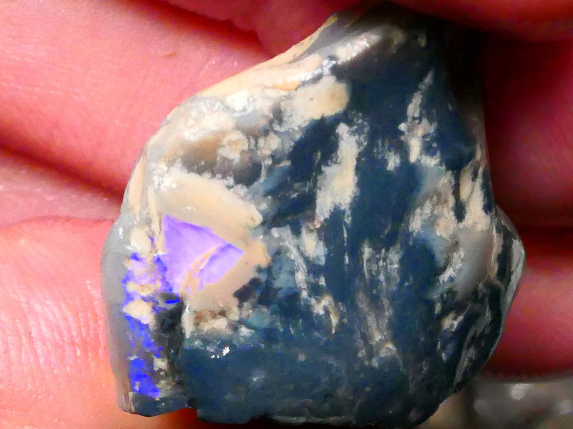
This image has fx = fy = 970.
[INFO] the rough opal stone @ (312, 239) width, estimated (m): 0.044
